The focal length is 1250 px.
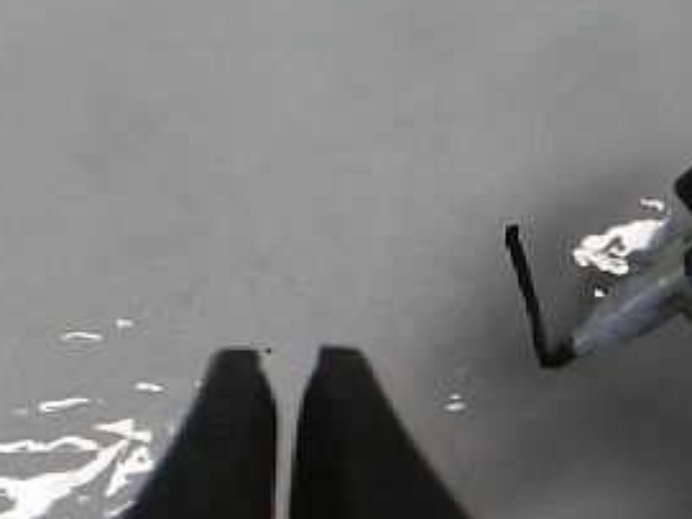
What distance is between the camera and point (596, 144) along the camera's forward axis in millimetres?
359

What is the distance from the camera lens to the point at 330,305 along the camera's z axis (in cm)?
30.9

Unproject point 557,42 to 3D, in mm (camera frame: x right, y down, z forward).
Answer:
(61, -62, 358)

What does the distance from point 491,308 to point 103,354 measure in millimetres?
106

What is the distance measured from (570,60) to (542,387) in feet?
0.305

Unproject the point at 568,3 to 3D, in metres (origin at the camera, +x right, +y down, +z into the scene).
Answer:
(0.065, -0.074, 0.363)

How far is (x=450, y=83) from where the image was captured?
337mm

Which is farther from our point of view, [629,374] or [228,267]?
[629,374]

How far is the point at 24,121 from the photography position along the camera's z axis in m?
0.280

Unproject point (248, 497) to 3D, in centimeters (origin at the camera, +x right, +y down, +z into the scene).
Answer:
(-0.7, 1.6, 8.8)

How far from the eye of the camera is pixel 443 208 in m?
0.330

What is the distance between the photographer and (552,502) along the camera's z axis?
1.101 feet

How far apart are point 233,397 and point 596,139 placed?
0.273 metres

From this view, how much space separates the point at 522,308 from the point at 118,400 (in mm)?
114

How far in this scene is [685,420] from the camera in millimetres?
366

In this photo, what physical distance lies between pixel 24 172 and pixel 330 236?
0.077m

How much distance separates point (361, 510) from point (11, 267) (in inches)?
7.90

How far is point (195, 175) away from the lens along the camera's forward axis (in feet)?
0.974

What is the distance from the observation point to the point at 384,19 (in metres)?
0.330
